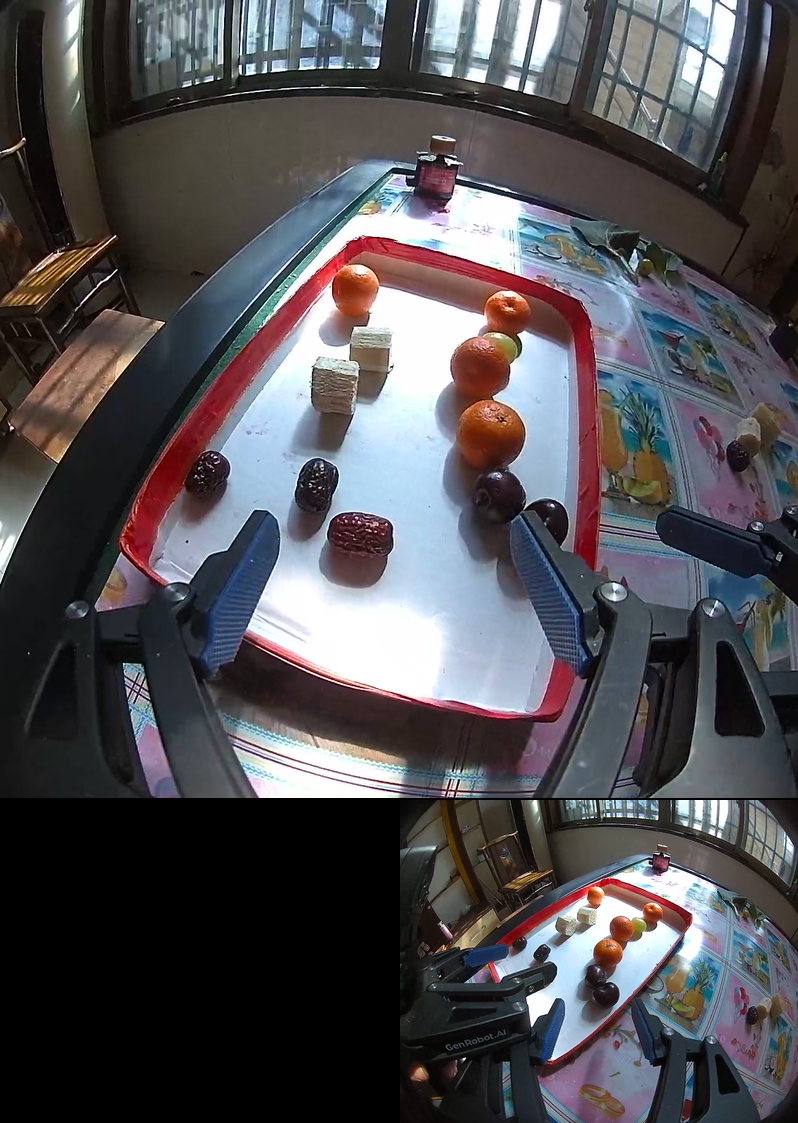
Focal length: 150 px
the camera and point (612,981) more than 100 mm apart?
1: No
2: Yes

2

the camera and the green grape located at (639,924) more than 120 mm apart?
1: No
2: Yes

2

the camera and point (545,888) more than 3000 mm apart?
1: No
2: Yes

1

